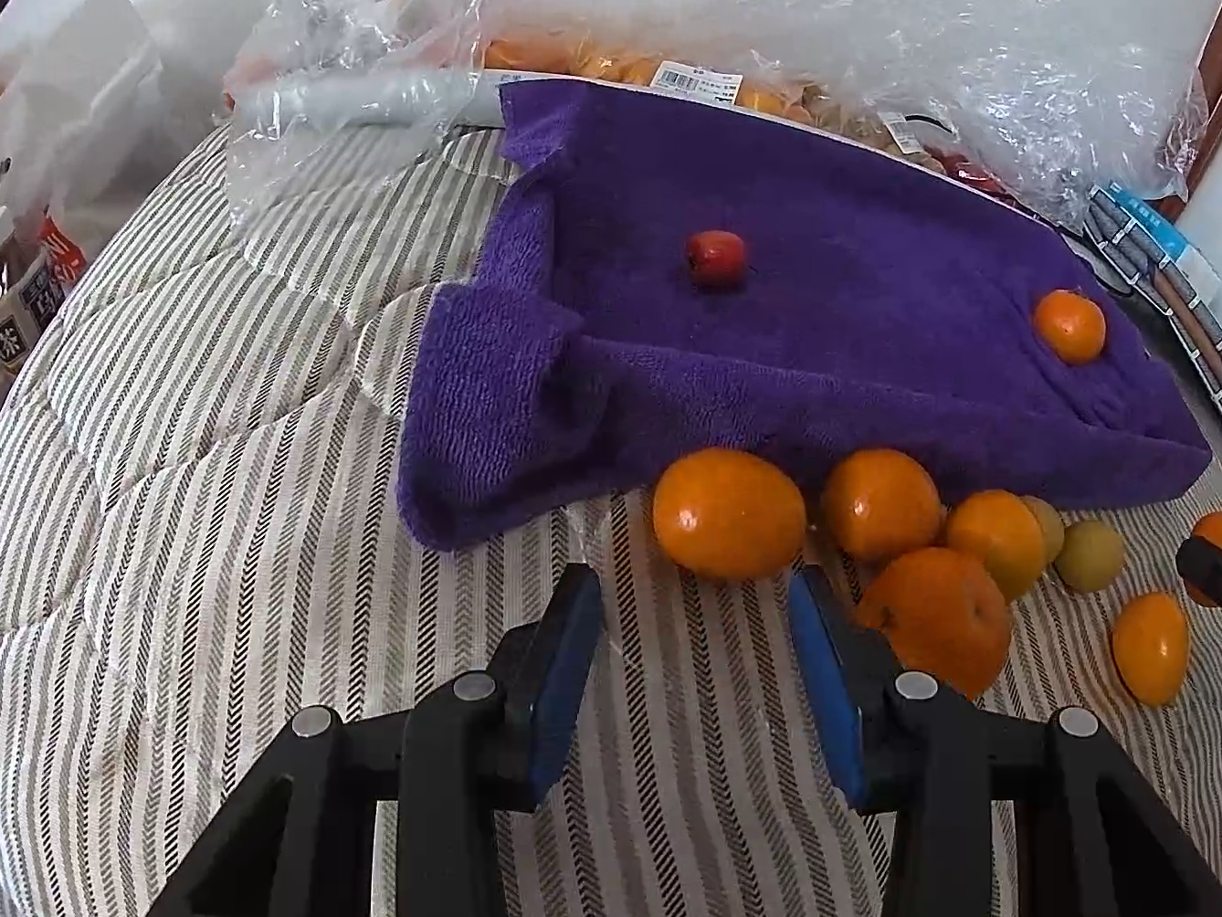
Q1. With fake shallow focus locked on the nearest part of the scene, which of the small red fruit at pixel x=715, y=254 or the smooth oval orange fruit at pixel x=726, y=510 would look crisper?
A1. the smooth oval orange fruit

Q2. Towing the small red fruit at pixel x=715, y=254 and the smooth oval orange fruit at pixel x=726, y=510 away from the lens together, is the small red fruit at pixel x=715, y=254 the trailing one?
A2. no

